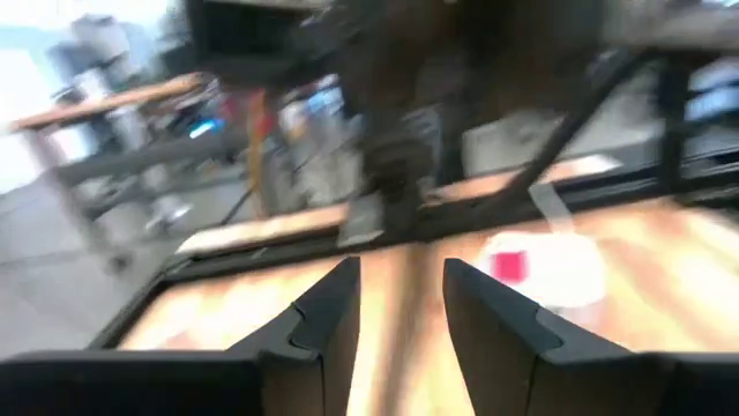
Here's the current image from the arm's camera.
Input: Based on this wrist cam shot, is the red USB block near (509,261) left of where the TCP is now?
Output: no
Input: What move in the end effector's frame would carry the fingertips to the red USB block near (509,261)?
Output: right by 10.6 cm / down by 9.3 cm / forward by 18.7 cm
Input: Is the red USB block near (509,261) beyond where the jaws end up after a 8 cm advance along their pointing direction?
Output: yes
